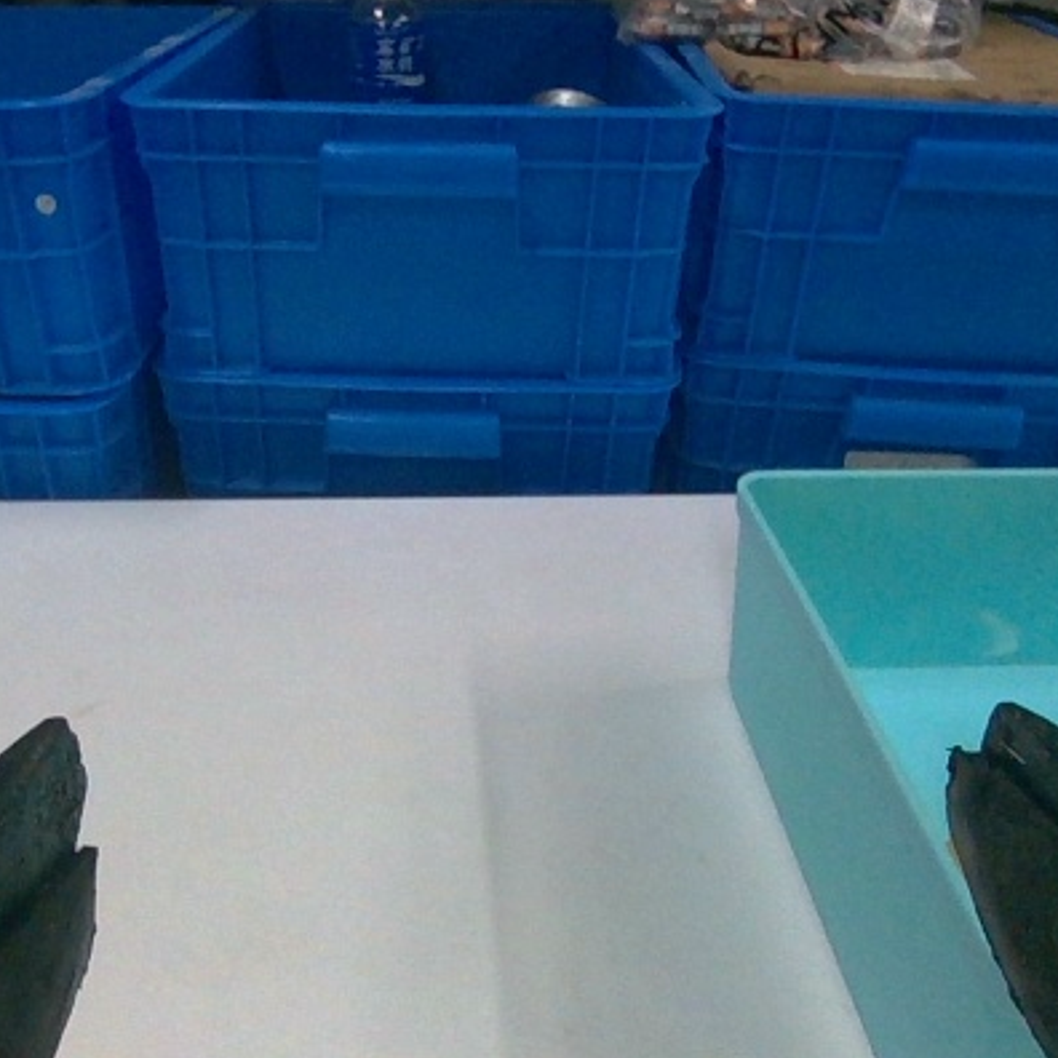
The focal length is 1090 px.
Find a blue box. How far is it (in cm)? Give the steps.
Location: (476, 233)
Opposite edges: (153, 191), (690, 191)
Span in the image = 690 - 153 = 537 px
Physical span ≈ 28.6 cm
Depth = focal length × physical span / span in the image = 1090 × 28.6 / 537 = 58.1 cm
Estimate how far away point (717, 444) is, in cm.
69.0
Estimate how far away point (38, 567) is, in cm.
55.5
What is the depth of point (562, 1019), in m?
0.339
